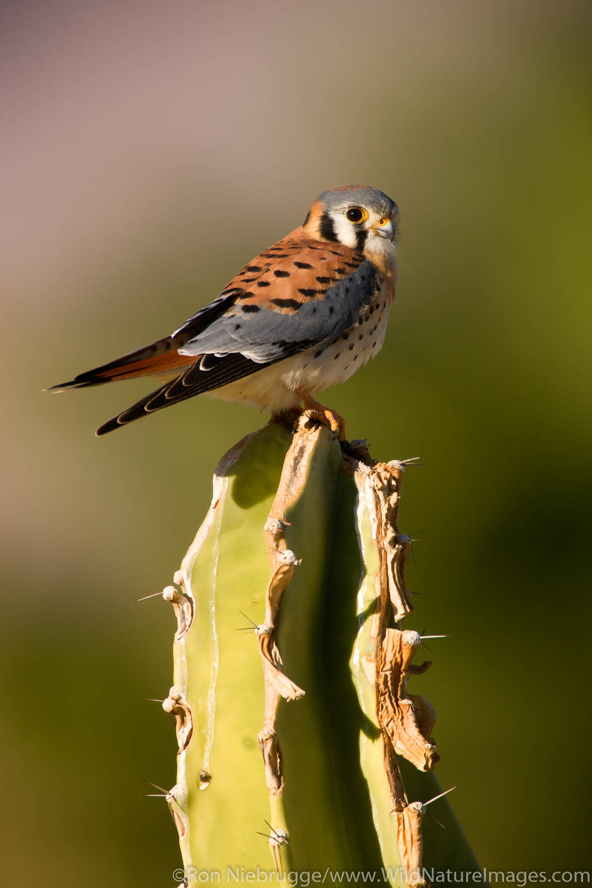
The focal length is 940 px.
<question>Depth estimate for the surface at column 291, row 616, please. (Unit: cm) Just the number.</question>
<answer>35.8</answer>
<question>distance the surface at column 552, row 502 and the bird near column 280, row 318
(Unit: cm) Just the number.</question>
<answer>33.8</answer>
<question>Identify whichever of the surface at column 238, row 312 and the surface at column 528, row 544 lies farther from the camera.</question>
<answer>surface at column 528, row 544</answer>
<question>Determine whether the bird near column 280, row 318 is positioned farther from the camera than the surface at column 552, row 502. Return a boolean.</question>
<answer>false</answer>
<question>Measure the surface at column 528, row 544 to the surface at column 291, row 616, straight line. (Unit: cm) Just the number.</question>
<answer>41.7</answer>
